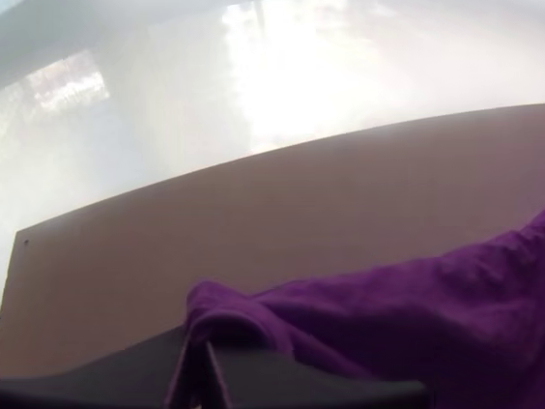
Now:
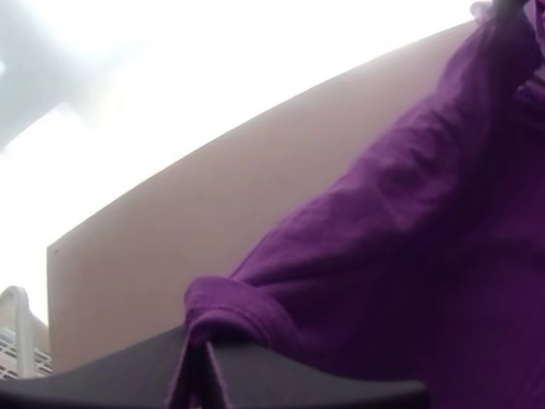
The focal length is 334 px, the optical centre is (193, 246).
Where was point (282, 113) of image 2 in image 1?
[356, 146]
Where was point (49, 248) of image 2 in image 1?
[19, 235]
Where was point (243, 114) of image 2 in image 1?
[296, 126]
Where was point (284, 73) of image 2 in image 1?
[356, 92]
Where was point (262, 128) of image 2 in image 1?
[328, 158]
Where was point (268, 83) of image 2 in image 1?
[334, 98]
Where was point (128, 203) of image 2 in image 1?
[129, 207]
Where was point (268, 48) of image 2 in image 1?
[347, 58]
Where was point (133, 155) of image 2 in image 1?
[151, 138]
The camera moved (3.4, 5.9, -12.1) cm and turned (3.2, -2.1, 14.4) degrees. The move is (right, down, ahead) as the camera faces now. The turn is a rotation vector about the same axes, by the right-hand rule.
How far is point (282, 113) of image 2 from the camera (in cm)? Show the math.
Same point in image 1: (356, 146)
Lens distortion: too large to triangulate
Depth by eye ≈ 46.1 cm
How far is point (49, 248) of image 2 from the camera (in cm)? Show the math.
Same point in image 1: (19, 235)
Lens distortion: too large to triangulate
Depth by eye ≈ 52.0 cm
